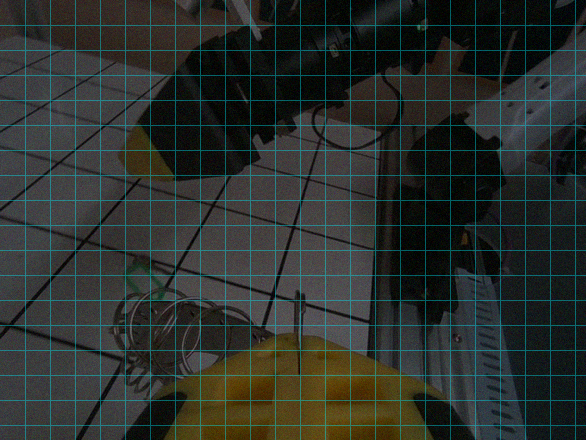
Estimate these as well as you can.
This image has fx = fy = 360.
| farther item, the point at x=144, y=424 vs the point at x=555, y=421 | point at x=555, y=421 |
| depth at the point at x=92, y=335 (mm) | 300 |
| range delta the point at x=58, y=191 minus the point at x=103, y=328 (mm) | 102 |
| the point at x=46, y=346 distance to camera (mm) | 288 |
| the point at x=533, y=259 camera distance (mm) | 463 |
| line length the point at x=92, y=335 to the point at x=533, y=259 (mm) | 508 |
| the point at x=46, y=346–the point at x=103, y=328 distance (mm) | 42 |
